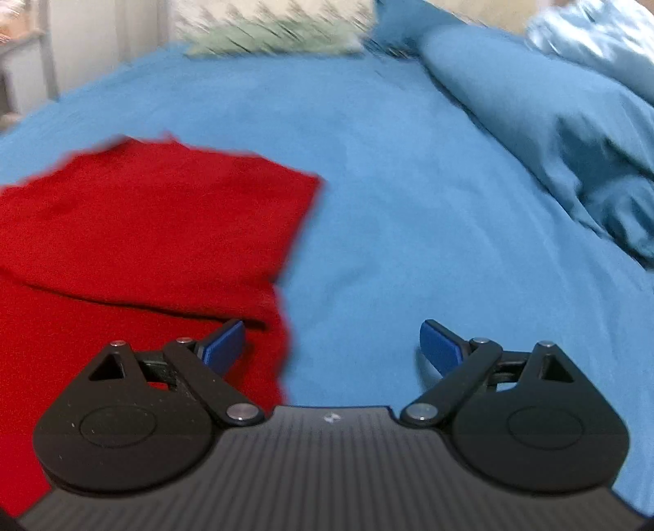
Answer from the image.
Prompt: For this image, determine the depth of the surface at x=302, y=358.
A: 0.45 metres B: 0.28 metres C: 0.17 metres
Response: C

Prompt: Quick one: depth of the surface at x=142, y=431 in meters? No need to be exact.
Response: 0.05 metres.

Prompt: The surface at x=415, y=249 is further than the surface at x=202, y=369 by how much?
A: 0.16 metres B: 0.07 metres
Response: A

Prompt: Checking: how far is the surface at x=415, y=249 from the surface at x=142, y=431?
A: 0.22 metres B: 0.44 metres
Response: A

